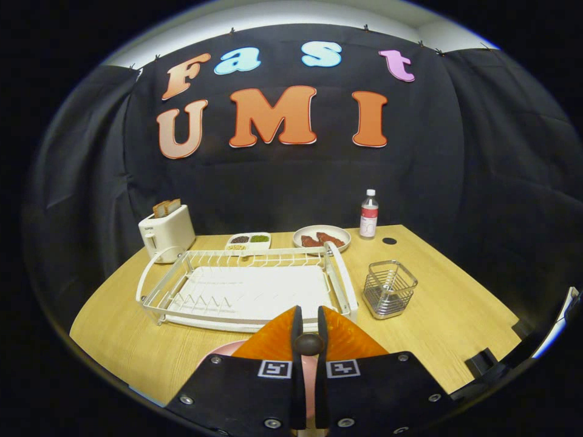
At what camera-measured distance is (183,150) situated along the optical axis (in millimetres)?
715

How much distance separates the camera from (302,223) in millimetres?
836

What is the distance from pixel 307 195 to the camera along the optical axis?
2.607 feet

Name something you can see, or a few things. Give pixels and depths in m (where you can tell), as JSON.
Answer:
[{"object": "white toaster", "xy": [167, 232], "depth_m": 0.503}, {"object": "pale pink round plate", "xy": [224, 349], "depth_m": 0.224}, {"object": "red label", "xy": [368, 213], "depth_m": 0.631}, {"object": "light wooden worktop", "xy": [448, 315], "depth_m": 0.265}, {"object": "spoon", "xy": [308, 344], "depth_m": 0.079}, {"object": "white wire dish rack", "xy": [254, 292]}]

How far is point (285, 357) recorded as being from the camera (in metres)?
0.071

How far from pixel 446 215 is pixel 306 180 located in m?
0.698

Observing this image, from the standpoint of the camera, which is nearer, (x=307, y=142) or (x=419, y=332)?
(x=419, y=332)

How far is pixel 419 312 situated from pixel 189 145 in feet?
3.255

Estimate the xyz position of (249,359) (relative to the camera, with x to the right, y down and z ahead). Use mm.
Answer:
(-20, 70, 64)

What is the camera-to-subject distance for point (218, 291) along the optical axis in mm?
417

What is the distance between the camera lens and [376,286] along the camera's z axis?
13.14 inches

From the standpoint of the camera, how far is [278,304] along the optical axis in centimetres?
37.8

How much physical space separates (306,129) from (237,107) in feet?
0.971

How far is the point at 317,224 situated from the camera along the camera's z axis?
2.750 ft

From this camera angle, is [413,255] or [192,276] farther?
[413,255]

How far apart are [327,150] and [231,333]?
738 mm

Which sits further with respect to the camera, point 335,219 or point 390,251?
point 335,219

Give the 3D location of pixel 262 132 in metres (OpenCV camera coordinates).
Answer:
(-0.117, -0.382, 0.694)
